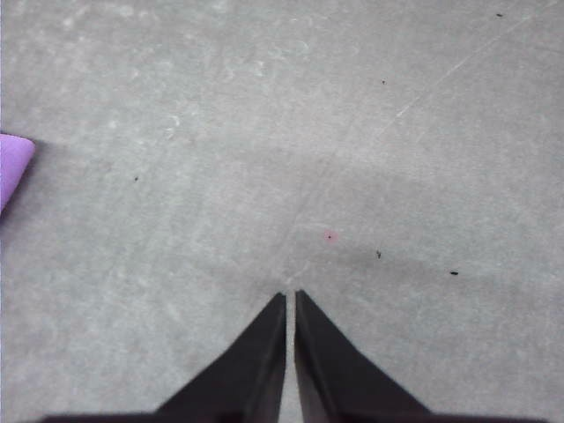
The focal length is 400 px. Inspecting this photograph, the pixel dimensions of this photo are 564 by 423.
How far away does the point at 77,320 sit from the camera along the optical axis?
277mm

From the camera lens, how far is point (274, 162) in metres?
0.315

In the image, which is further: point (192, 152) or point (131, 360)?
point (192, 152)

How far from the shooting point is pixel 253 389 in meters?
0.073

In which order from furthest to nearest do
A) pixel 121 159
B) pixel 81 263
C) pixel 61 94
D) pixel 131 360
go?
1. pixel 61 94
2. pixel 121 159
3. pixel 81 263
4. pixel 131 360

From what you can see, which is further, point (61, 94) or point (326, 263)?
point (61, 94)

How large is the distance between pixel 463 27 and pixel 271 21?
0.171m

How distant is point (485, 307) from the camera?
0.272 meters

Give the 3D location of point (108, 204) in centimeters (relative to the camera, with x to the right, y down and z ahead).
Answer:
(-13.8, -0.4, 30.6)

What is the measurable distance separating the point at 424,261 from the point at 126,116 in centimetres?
26.3

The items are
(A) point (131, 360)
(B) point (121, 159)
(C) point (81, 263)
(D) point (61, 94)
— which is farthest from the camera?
(D) point (61, 94)

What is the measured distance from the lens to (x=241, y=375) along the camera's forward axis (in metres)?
0.077

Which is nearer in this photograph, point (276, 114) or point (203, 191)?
point (203, 191)

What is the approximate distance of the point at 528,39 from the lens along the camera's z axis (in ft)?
1.147

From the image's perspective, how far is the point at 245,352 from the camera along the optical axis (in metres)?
0.086

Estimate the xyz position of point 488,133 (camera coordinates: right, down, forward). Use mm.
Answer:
(158, -61, 318)

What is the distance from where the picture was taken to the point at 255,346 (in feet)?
0.292

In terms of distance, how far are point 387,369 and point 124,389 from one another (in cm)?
17.1

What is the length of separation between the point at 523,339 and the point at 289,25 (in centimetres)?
31.2

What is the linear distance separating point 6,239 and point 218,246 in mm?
159

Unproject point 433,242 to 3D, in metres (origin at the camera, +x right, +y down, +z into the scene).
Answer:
(0.104, 0.023, 0.289)

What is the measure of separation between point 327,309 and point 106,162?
20.8 cm

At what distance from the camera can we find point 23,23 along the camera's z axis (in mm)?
374
